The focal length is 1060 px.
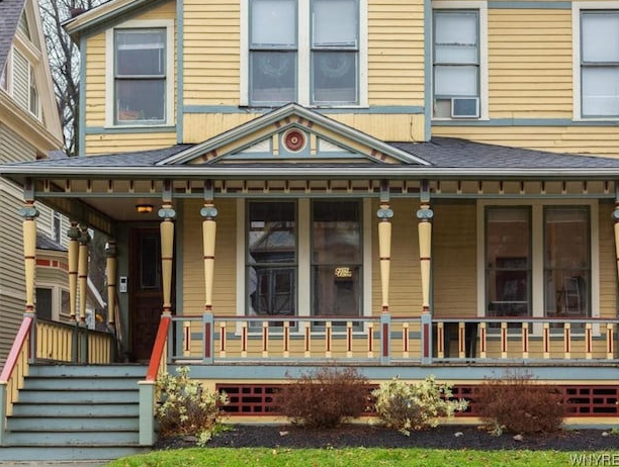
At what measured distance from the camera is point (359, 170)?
15.6m

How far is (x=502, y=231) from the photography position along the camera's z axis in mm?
17600

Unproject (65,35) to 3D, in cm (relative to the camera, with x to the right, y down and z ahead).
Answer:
(-813, -658, 3535)

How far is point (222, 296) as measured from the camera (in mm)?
17133

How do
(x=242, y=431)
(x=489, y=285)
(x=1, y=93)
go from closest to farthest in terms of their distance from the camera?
1. (x=242, y=431)
2. (x=489, y=285)
3. (x=1, y=93)

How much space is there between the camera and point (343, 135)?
16384 mm

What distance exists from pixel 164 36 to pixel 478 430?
864 centimetres

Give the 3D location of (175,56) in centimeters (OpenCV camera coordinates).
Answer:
(-230, -305, 1825)

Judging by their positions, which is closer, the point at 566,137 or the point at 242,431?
the point at 242,431

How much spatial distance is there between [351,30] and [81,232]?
18.5 feet

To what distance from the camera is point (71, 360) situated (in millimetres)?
17456

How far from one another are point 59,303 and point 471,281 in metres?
14.2

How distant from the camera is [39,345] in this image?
16.2 meters

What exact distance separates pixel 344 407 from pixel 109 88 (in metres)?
7.36

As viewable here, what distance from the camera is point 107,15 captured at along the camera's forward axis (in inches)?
719

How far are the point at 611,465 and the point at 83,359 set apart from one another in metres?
8.89

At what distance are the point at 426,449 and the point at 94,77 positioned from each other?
29.5ft

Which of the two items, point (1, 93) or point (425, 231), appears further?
point (1, 93)

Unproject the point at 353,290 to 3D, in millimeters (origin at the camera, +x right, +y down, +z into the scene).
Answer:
(711, 923, 17142)

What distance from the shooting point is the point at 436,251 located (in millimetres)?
17526

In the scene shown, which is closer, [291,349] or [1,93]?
[291,349]

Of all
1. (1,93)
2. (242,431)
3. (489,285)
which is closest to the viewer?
(242,431)

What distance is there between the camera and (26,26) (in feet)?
88.8
